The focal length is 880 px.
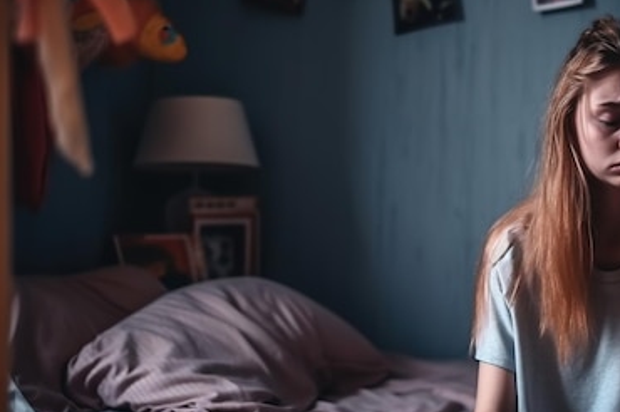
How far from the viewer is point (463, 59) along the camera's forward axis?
2.26 m

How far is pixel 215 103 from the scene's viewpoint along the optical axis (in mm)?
2174

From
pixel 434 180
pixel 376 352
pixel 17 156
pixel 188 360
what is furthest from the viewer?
pixel 434 180

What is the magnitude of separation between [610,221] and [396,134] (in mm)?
1327

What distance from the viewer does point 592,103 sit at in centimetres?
98

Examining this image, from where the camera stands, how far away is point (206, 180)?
2.44 metres

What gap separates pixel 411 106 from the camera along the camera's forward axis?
7.62 ft

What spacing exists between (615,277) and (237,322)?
32.8 inches

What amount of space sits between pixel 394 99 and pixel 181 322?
984 millimetres

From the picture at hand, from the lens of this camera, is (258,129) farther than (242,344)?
Yes

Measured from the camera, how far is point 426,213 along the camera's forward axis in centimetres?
232

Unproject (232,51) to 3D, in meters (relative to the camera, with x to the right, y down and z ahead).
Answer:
(-0.22, -0.43, 2.44)

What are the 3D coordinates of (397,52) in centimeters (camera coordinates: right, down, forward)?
(23, -41, 233)

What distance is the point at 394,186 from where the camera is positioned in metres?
2.35

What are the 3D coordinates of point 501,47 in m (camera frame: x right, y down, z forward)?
(0.49, -0.40, 2.22)

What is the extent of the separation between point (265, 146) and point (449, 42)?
0.58 meters

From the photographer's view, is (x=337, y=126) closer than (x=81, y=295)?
No

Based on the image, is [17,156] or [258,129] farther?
[258,129]

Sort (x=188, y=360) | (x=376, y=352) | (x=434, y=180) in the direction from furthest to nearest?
1. (x=434, y=180)
2. (x=376, y=352)
3. (x=188, y=360)

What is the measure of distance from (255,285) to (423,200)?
2.17 ft

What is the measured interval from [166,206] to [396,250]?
622mm

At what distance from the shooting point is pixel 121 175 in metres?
2.28

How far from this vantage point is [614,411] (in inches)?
38.9
